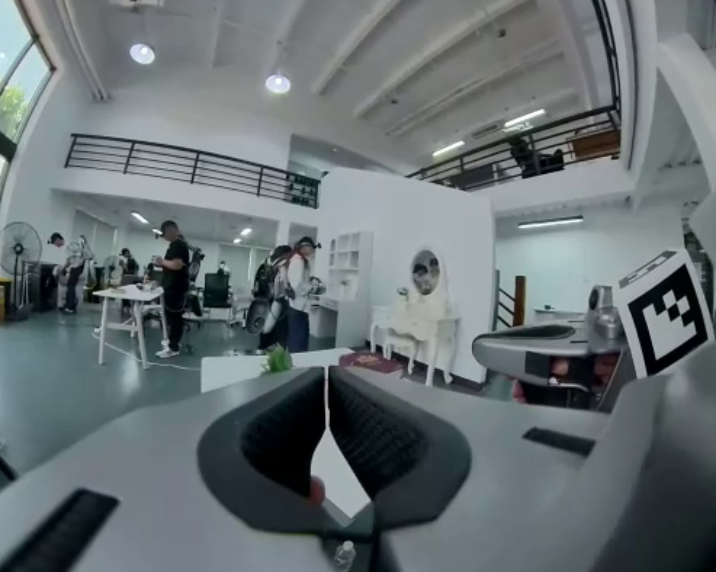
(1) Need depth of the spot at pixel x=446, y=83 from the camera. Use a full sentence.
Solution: In this image, the depth of the spot at pixel x=446, y=83 is roughly 13.4 feet.
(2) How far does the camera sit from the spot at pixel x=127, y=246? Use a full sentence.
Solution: From the lens, the spot at pixel x=127, y=246 is about 11.4 feet away.
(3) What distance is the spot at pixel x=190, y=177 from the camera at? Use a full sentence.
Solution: The spot at pixel x=190, y=177 is at a depth of 11.2 feet.
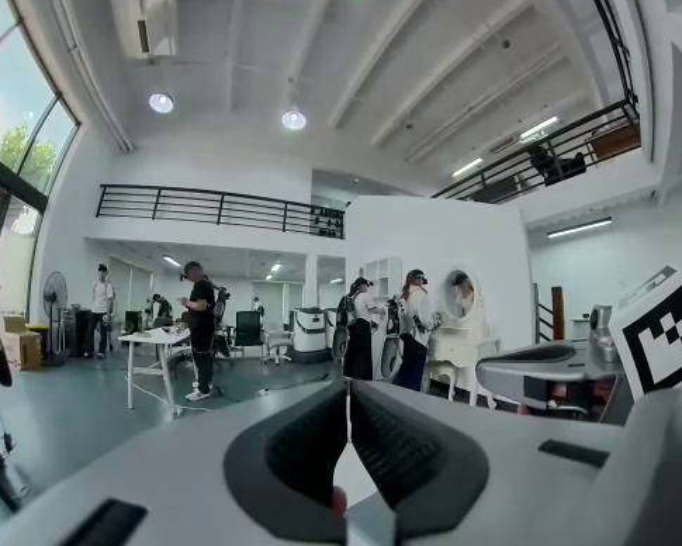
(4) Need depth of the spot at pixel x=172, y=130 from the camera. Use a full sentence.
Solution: In this image, the depth of the spot at pixel x=172, y=130 is roughly 12.4 feet.
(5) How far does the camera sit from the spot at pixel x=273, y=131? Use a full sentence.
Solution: From the lens, the spot at pixel x=273, y=131 is about 16.0 feet away.
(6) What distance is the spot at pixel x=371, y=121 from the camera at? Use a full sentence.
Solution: The spot at pixel x=371, y=121 is at a depth of 17.2 feet.
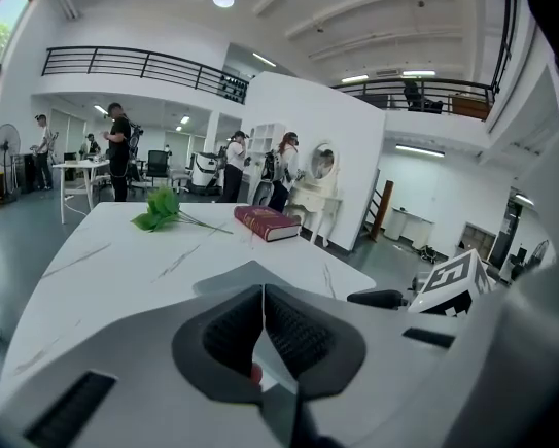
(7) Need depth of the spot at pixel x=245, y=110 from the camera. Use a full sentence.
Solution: In this image, the depth of the spot at pixel x=245, y=110 is roughly 12.1 feet.
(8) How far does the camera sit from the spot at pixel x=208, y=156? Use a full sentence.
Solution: From the lens, the spot at pixel x=208, y=156 is about 10.9 feet away.
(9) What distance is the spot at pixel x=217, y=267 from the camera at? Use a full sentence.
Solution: The spot at pixel x=217, y=267 is at a depth of 1.0 feet.
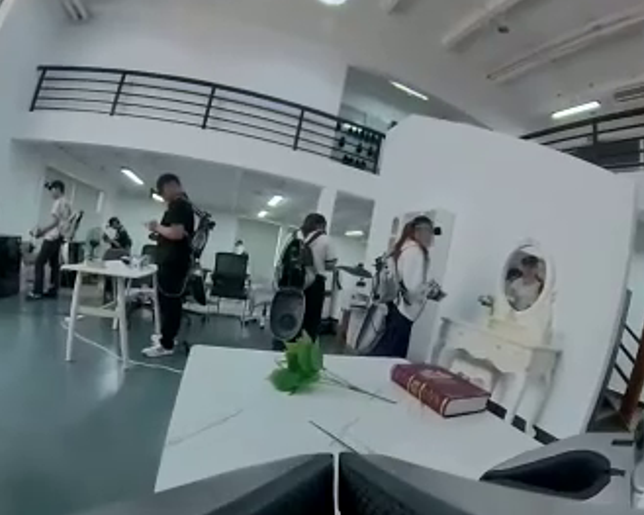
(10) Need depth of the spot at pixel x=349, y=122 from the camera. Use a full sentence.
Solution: In this image, the depth of the spot at pixel x=349, y=122 is roughly 16.9 feet.
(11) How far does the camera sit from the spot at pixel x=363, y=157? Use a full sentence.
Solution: From the lens, the spot at pixel x=363, y=157 is about 17.6 feet away.
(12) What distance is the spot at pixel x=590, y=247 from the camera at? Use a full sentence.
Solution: The spot at pixel x=590, y=247 is at a depth of 6.0 feet.
